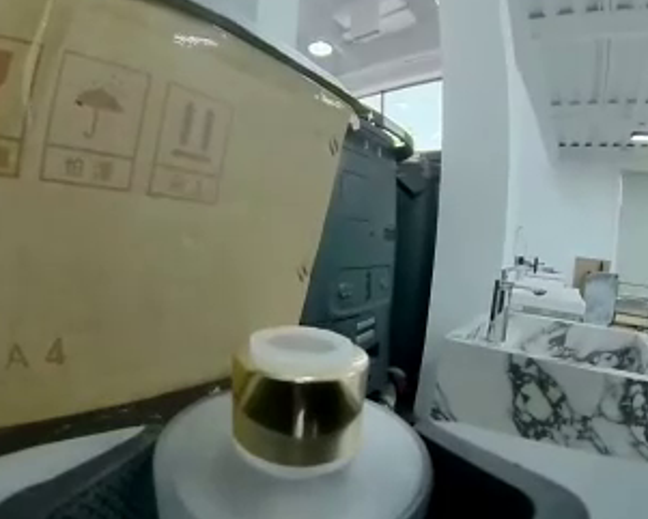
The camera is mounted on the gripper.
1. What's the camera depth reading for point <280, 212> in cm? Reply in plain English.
The camera's distance to point <280, 212> comes out to 27 cm.
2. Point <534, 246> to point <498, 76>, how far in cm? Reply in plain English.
Point <534, 246> and point <498, 76> are 537 cm apart.
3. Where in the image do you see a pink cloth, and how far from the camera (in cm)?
This image doesn't seem to have a pink cloth in it.
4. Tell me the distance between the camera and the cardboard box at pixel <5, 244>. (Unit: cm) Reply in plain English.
The cardboard box at pixel <5, 244> sits 12 cm from the camera.
